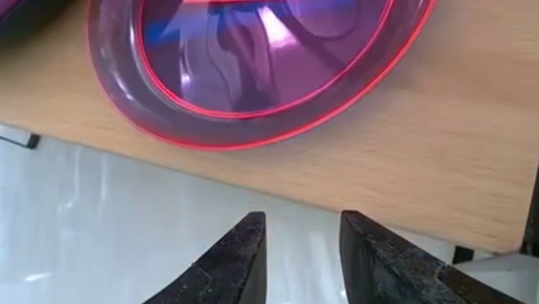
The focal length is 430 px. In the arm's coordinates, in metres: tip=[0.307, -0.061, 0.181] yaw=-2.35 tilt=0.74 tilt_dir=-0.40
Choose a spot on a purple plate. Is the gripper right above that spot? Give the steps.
Purple plate: at (257, 17)
Spot straight below the gripper: (332, 253)
Offset right in the image ≈ -0.025 m
Offset up in the image ≈ 0.096 m
Image right, in the arm's axes = (cos(yaw), sin(yaw)) = (cos(-2.35), sin(-2.35)) = (-0.703, -0.711)
Image up, in the arm's axes = (-sin(yaw), cos(yaw)) = (0.711, -0.703)
Move = offset right × image right + offset up × image up = -0.025 × (-0.703, -0.711) + 0.096 × (0.711, -0.703) = (0.086, -0.050) m
Goal = tip + move = (0.307, -0.061) + (0.086, -0.050) = (0.393, -0.111) m
Length of the move = √(0.086² + (-0.050)²) = 0.099 m
Lined up (within 0.02 m)? 0.099 ≥ 0.02, so no
